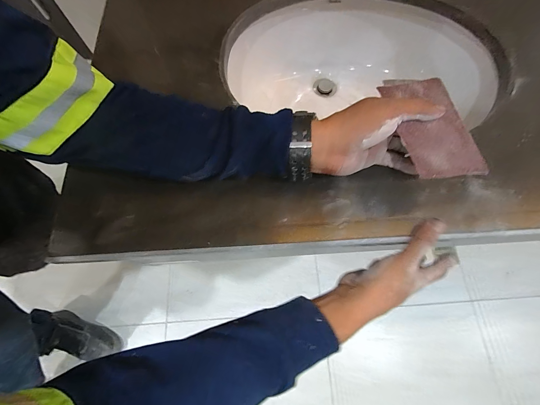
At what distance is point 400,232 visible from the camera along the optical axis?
295 mm

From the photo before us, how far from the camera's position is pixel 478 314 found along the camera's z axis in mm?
1012

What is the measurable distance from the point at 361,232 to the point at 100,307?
1.118 meters

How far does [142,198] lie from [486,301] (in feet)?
4.284

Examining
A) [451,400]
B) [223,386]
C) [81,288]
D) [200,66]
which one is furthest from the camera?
[81,288]

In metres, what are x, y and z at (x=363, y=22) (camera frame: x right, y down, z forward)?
(0.191, -0.367, 0.524)

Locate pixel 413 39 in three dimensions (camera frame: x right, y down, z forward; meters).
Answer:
(0.294, -0.334, 0.527)

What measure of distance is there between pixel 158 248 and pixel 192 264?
818 millimetres

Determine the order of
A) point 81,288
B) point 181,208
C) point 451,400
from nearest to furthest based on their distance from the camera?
point 181,208, point 451,400, point 81,288

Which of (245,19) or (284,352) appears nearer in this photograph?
(284,352)

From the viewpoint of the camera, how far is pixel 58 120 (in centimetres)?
23.3

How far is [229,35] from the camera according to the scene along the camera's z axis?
40.5 cm

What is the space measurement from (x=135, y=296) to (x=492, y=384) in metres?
1.367

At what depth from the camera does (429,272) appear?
0.319 meters

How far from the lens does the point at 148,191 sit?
309 mm

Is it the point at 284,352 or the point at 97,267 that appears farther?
the point at 97,267

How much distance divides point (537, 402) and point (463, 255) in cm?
51.5

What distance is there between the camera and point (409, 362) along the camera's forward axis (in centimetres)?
94.8

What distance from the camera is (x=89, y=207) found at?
0.302 m

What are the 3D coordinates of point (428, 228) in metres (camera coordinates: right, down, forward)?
(0.174, 0.028, 0.281)

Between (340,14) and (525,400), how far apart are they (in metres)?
1.356

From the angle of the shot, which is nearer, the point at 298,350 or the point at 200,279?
the point at 298,350

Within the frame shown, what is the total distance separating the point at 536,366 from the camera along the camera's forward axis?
92.9 cm
